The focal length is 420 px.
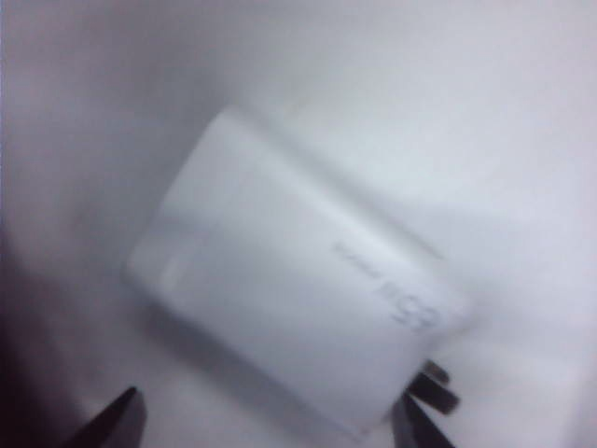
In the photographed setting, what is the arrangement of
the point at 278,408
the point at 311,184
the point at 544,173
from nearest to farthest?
the point at 311,184 < the point at 544,173 < the point at 278,408

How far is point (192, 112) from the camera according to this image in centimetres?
11.9

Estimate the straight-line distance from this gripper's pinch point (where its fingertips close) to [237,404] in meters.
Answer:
0.042

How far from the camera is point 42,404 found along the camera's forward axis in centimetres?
13.0

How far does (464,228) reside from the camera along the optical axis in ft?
0.370

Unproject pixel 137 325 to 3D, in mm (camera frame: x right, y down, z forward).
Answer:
(-52, 31, 132)

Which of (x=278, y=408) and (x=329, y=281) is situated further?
(x=278, y=408)

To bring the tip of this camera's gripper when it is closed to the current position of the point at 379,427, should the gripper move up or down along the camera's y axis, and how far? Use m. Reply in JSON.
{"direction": "down", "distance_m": 0.022}

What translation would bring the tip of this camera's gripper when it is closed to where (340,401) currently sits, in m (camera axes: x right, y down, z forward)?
(0.017, 0.001, -0.002)

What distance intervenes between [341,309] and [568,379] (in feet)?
0.239

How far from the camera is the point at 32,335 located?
136 mm

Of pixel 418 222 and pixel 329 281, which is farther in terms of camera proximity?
pixel 418 222

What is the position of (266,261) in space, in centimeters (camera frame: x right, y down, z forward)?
(-0.9, 0.8, 9.0)

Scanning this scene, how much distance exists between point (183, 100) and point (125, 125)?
0.75 inches

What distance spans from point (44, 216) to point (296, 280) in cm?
9.0

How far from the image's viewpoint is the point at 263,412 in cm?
13.0

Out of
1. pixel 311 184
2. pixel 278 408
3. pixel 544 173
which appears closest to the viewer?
pixel 311 184

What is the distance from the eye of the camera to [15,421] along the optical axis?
12.1 cm

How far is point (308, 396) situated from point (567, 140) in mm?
88

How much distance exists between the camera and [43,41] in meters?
0.122

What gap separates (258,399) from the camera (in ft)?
0.426

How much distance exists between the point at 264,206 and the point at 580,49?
8.4cm

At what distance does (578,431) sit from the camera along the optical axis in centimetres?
11.7

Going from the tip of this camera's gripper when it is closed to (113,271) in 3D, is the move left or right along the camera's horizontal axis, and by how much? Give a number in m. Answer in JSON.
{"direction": "left", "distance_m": 0.050}

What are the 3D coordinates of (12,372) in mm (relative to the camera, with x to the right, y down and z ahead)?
(-90, 45, 130)

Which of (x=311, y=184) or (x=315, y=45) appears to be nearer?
(x=311, y=184)

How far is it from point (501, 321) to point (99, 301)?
11.9cm
